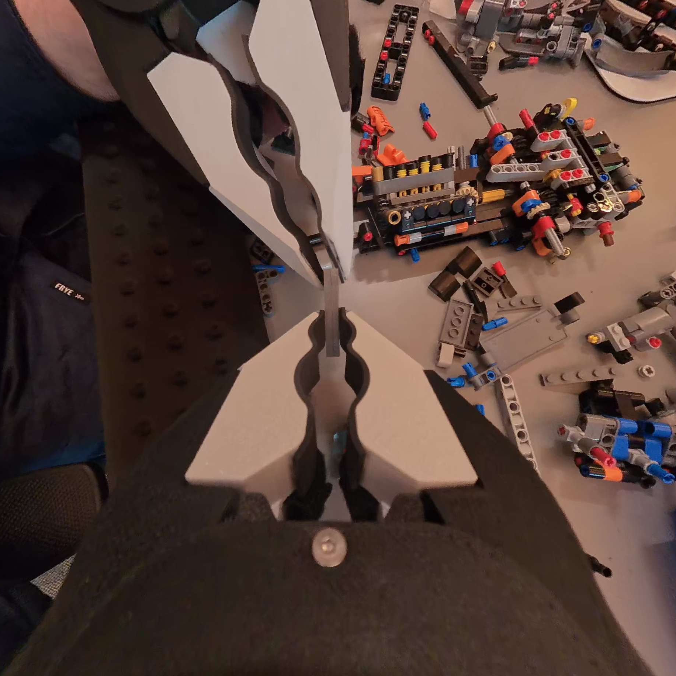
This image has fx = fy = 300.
So how far away from us is pixel (361, 463) in this picture? Roughly is fine.
7 cm
Straight-line distance, pixel (59, 75) to the thin grey plate near (332, 324)? Roughly is fine.
22 cm
Does pixel (614, 498) or the thin grey plate near (332, 324) sit farther from the camera?
pixel (614, 498)
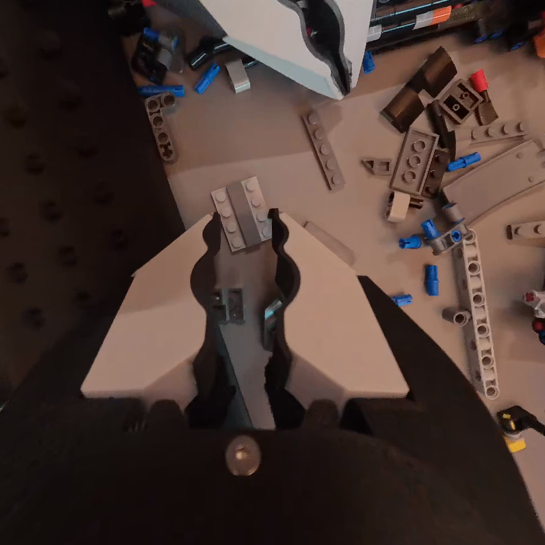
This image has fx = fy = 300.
So how far away from us is the small grey plate near (239, 213) in this picture? Roughly is fine.
15 cm
Straight-line distance, the worktop near (257, 156) to the long holed beam near (477, 309)? Roughly is fine.
14 cm
Does the L-shaped beam near (163, 125) or the long holed beam near (477, 309) sit farther from the camera?
the long holed beam
